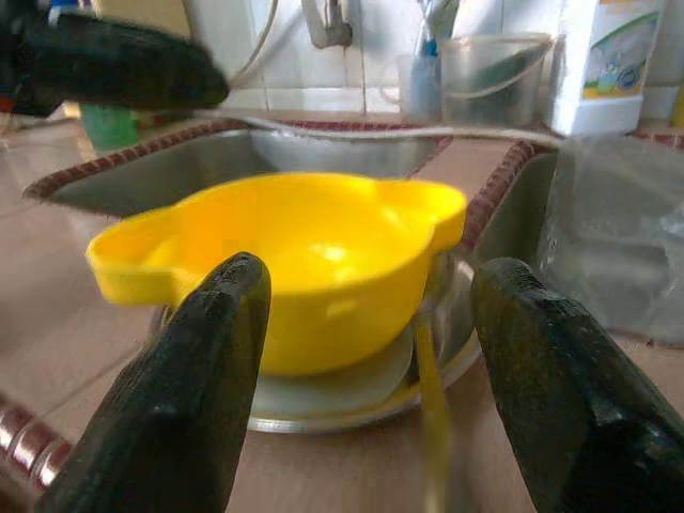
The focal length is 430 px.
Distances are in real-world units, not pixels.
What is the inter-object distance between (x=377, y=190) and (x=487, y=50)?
1.044 ft

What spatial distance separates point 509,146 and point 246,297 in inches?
16.48

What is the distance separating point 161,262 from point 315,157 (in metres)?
0.474

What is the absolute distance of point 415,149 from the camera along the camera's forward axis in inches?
20.93

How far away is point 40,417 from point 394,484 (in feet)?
0.514

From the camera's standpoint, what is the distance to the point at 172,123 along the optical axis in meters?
0.721

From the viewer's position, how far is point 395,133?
537 millimetres

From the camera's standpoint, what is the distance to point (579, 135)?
0.433 m

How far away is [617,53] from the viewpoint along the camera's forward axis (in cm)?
39.8

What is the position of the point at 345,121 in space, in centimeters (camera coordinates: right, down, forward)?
(0.4, -18.5, 62.5)

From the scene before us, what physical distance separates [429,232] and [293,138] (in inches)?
19.82

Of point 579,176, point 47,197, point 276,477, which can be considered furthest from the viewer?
point 47,197

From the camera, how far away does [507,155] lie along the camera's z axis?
1.374 ft

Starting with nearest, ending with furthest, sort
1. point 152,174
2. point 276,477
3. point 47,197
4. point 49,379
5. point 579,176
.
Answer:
point 276,477, point 49,379, point 579,176, point 47,197, point 152,174

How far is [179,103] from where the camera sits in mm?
181

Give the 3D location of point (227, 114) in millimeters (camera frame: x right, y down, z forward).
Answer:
(-198, -229, 738)

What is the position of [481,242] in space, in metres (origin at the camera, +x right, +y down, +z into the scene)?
(0.098, -0.005, 0.305)

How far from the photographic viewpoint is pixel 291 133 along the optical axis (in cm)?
63.5

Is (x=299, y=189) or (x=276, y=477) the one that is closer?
(x=276, y=477)

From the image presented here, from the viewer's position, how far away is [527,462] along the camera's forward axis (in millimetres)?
76

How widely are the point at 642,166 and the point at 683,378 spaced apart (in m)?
0.295

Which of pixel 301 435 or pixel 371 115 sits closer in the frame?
pixel 301 435

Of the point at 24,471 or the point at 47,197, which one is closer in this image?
the point at 24,471
